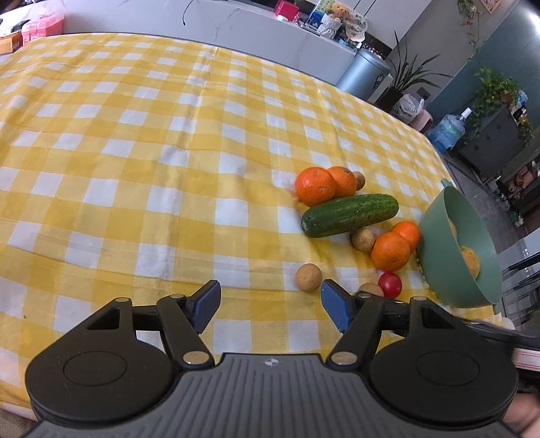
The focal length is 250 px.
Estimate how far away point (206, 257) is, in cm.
20.0
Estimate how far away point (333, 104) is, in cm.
45.5
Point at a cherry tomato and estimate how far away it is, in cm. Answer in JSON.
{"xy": [388, 282], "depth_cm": 24.5}
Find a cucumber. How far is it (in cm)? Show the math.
Location: (349, 213)
Endpoints: (345, 197), (353, 230)
Size in pixels = sqrt((353 - 345)^2 + (230 - 197)^2) = 34 px
Actual size: about 3.6 cm
Distance from the camera = focal length * actual size / size in pixels = 250 * 3.6 / 34 = 26.5 cm
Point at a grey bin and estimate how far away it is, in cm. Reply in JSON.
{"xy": [366, 72], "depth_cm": 131.2}
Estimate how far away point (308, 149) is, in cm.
33.4
